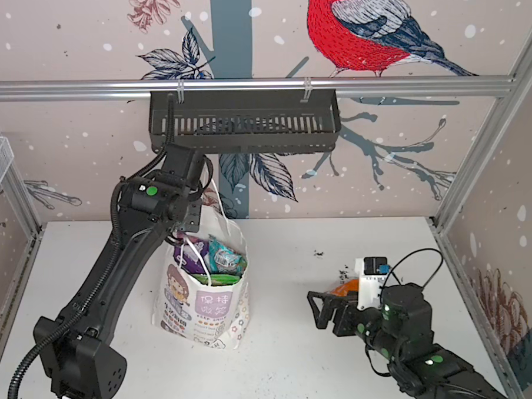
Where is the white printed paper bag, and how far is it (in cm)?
(214, 316), 84.5 cm
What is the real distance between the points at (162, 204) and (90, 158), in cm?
61.2
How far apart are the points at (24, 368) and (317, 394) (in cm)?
63.9
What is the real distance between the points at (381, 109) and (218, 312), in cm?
62.7
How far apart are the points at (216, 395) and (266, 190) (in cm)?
58.2
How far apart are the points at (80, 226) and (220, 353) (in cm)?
56.7
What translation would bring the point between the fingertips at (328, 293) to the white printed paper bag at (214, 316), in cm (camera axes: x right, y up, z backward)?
-22.1, -4.6, -1.4
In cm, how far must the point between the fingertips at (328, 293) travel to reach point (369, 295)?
11.1
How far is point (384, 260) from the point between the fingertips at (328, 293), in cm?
14.3
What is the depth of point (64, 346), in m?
0.57
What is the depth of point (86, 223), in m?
1.23
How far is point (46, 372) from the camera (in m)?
0.57
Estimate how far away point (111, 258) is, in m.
0.56
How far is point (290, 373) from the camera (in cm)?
93.4
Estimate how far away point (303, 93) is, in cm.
92.6
